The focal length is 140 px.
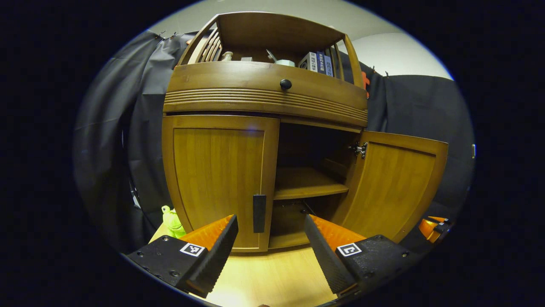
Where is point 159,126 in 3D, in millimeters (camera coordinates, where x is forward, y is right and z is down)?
(476, -543, -154)

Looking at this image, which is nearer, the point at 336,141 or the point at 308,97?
the point at 308,97

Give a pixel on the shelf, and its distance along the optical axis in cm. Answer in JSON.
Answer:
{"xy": [304, 185], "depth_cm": 38.3}

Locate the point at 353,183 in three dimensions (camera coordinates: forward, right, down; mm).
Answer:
(350, 246, 98)

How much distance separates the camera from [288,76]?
0.826ft

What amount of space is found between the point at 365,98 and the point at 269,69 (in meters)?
0.284

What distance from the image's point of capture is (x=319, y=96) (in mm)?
271

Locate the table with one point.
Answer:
[272,277]

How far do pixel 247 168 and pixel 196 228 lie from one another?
0.280 metres

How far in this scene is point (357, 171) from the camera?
0.339 meters

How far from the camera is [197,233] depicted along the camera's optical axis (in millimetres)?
90

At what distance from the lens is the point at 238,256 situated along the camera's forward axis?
0.385 m

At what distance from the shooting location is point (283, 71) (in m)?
0.248

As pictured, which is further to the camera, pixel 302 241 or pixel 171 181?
pixel 302 241

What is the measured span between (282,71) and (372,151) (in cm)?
30.9

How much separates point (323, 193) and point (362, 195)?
0.394 ft

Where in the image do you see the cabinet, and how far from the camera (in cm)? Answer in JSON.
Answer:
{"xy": [264, 140], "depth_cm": 27.7}

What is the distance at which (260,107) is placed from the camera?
25.5 centimetres

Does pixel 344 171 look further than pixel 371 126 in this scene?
No

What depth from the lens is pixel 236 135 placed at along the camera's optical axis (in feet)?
0.867
